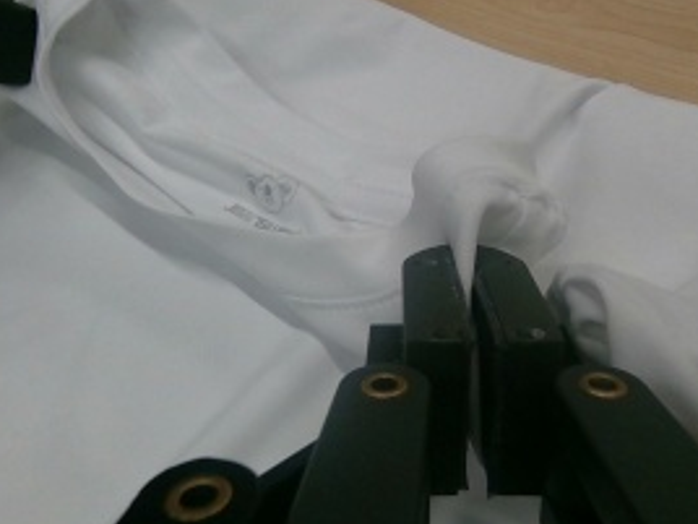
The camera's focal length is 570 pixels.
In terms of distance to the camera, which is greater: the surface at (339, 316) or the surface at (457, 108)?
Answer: The surface at (457, 108).
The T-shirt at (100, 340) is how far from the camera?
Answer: About 152 mm.
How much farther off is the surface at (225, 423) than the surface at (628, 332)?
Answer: About 27 mm.
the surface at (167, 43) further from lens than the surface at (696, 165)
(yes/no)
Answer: Yes.
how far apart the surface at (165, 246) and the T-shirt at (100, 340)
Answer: About 29 mm.
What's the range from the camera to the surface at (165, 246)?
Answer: About 162 mm.
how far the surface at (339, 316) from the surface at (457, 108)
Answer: About 84 mm.
